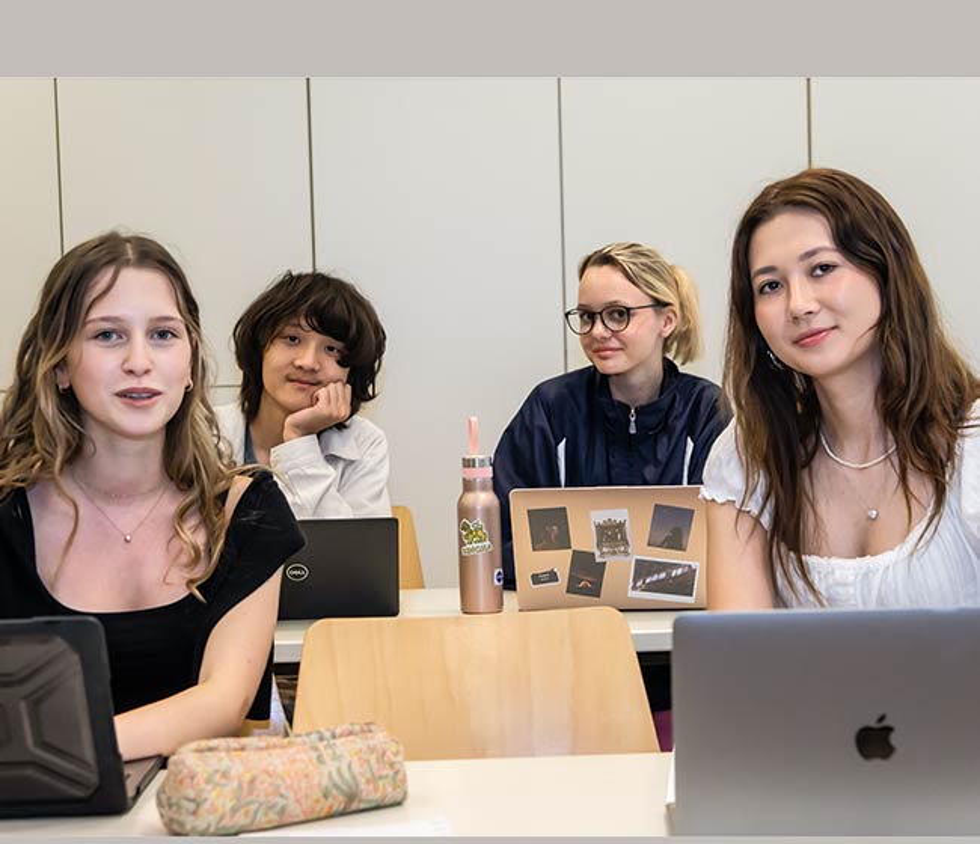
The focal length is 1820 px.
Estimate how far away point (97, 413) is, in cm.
222.9
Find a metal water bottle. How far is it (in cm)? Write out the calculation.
Pixel: (478, 532)
Opposite edges: (474, 416), (483, 612)
Span in the image = √((483 − 474)² + (612 − 416)²) = 196 px
True span ≈ 28.5 cm
Distance from the camera = focal length × true span ÷ span in the image = 1820 × 28.5 ÷ 196 = 264.6 cm
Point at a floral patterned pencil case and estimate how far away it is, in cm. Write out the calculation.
Pixel: (281, 778)
Opposite edges: (157, 796), (401, 763)
Span in the image = √((401 − 157)² + (796 − 763)²) = 246 px
True span ≈ 23.8 cm
Distance from the camera = focal length × true span ÷ span in the image = 1820 × 23.8 ÷ 246 = 176.1 cm
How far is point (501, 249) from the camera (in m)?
4.043
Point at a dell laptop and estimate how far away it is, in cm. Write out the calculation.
Pixel: (343, 570)
Opposite edges: (279, 603), (397, 541)
Span in the image = √((397 − 279)² + (603 − 541)²) = 133 px
True span ≈ 19.8 cm
Distance from the camera = focal length × true span ÷ span in the image = 1820 × 19.8 ÷ 133 = 270.9 cm
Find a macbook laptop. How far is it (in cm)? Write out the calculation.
Pixel: (609, 547)
Opposite edges: (514, 544), (706, 549)
Span in the image = √((706 − 514)² + (549 − 544)²) = 192 px
True span ≈ 28.0 cm
Distance from the camera = focal length × true span ÷ span in the image = 1820 × 28.0 ÷ 192 = 265.4 cm
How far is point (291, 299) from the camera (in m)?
3.227
